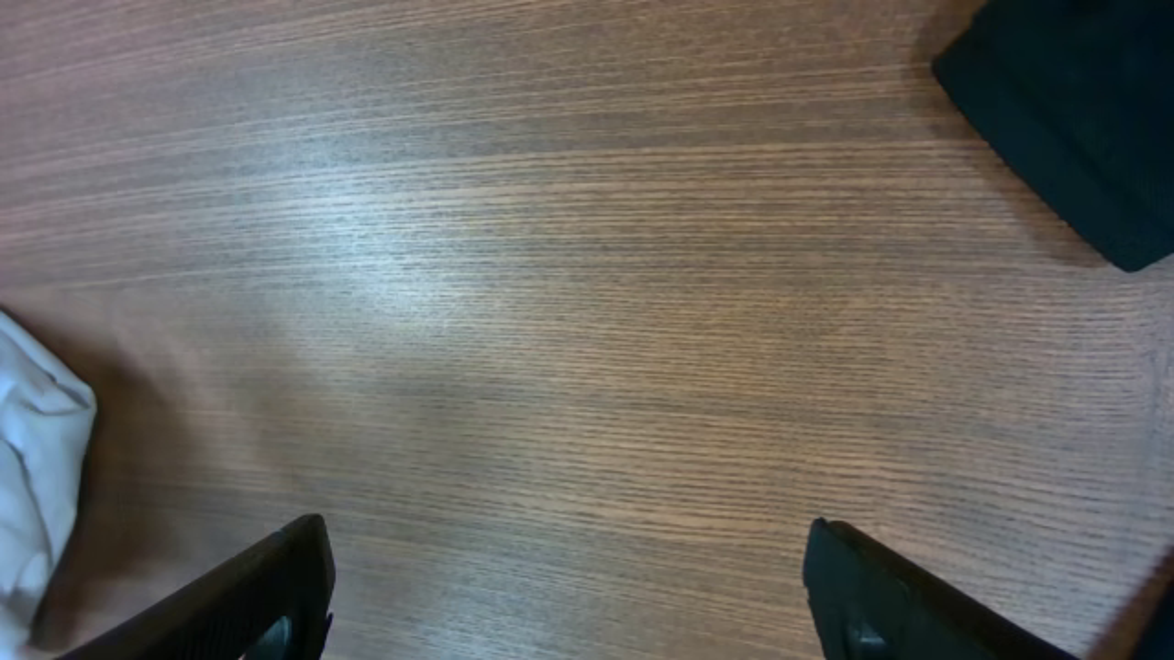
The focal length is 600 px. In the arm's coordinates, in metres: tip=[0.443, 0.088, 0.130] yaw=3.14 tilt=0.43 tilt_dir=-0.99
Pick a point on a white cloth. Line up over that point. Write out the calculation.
White cloth: pixel (46, 400)
Spot straight below the gripper: (671, 393)
Error right in the picture ≈ -0.322 m
Error up in the picture ≈ -0.020 m
Picture right, in the arm's axes = (cos(yaw), sin(yaw)) = (cos(3.14), sin(3.14)) = (-1.000, 0.002)
Picture up, in the arm's axes = (-sin(yaw), cos(yaw)) = (-0.002, -1.000)
Move = error right * picture right + error up * picture up = -0.322 * (-1.000, 0.002) + (-0.020) * (-0.002, -1.000) = (0.322, 0.019) m
New position = tip + move = (0.443, 0.088) + (0.322, 0.019) = (0.765, 0.107) m
Length of the move = sqrt(0.322^2 + 0.019^2) = 0.323 m
Lined up already (within 0.02 m)? 0.323 >= 0.02, so no
